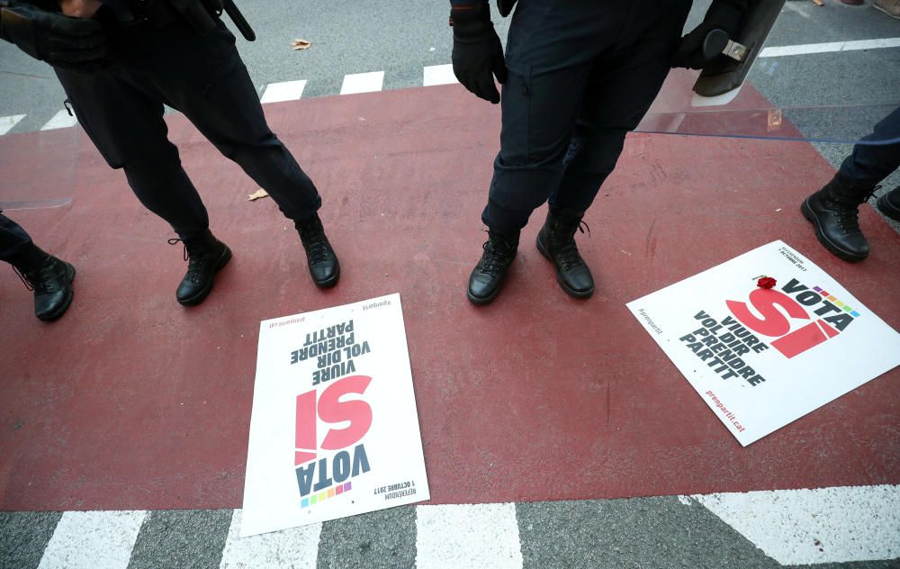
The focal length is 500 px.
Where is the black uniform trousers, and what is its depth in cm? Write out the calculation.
Location: (202, 102)
Opposite edges: (58, 69), (315, 212)
Span in the image = sqrt((315 - 58)**2 + (212 - 69)**2) = 294 px
Real span ~ 79.9 cm
Depth = focal length * real span / span in the image = 500 * 79.9 / 294 = 135.9 cm
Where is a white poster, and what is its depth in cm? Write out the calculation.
Location: (332, 419)
Opposite edges: (305, 523), (363, 302)
Span in the image = sqrt((363 - 305)**2 + (523 - 302)**2) = 228 px
Real span ~ 66.5 cm
Depth = focal length * real span / span in the image = 500 * 66.5 / 228 = 145.8 cm
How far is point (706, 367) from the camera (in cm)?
147.5
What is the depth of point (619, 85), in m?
1.207
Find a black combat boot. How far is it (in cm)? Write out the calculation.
Location: (565, 251)
Opposite edges: (552, 207), (580, 297)
Span in the image = sqrt((580 - 552)**2 + (297 - 207)**2) = 94 px
Real span ~ 32.0 cm
Depth = focal length * real span / span in the image = 500 * 32.0 / 94 = 170.2 cm
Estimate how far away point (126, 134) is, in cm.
136.5
